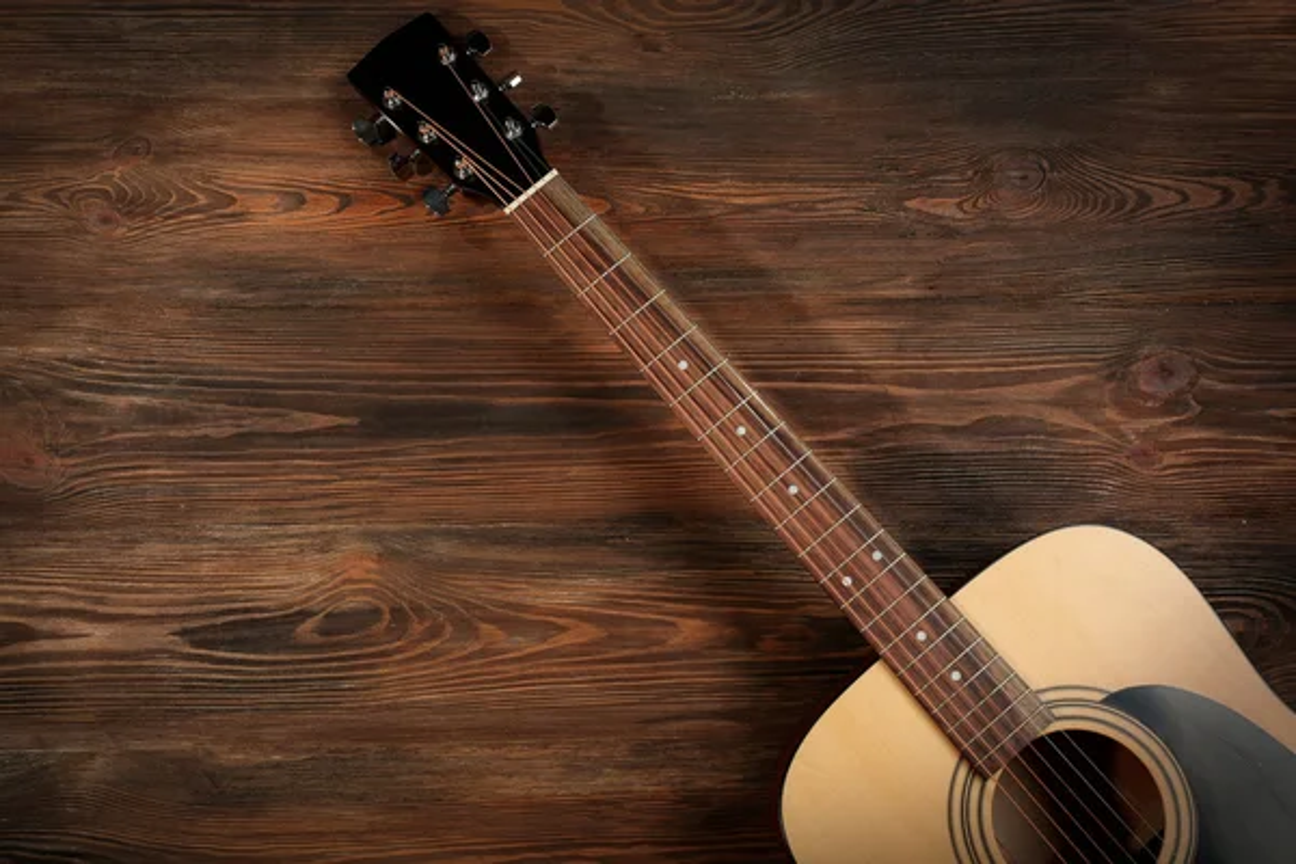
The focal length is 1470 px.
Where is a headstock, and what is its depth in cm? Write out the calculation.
Position in the image: (450, 115)
Edges: (374, 48), (530, 186)
Size in the image = sqrt((530 - 374)^2 + (186 - 48)^2) = 208 px
Real size: about 13.1 cm
Distance from the camera = focal length * real size / size in the image = 1470 * 13.1 / 208 = 92.6 cm
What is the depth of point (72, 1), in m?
1.032
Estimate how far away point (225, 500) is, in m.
1.016
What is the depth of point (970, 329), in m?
1.016
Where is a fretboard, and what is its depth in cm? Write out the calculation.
Position in the image: (793, 489)
Edges: (530, 191), (1018, 748)
Size in the image = sqrt((1018 - 530)^2 + (748 - 191)^2) = 741 px
Real size: about 45.3 cm
Distance from the camera = focal length * real size / size in the image = 1470 * 45.3 / 741 = 89.9 cm
